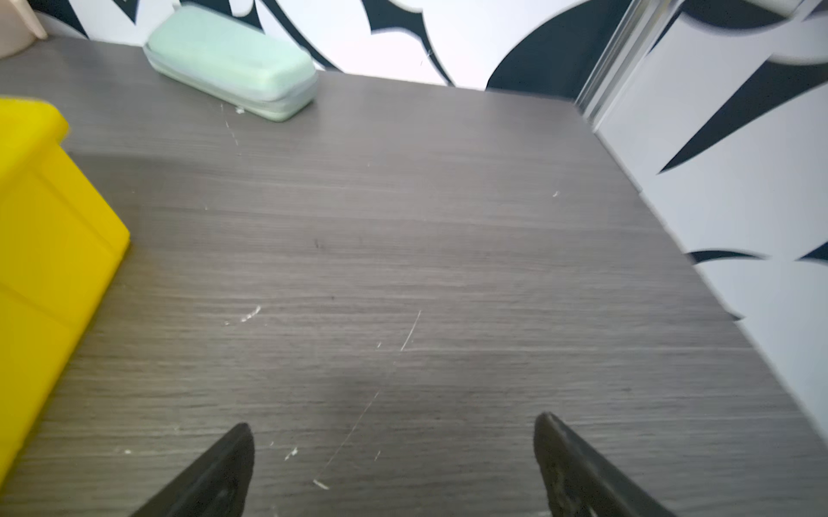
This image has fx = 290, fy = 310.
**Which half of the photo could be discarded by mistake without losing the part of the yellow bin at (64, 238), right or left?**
Right.

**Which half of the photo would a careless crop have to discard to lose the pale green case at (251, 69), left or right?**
Left.

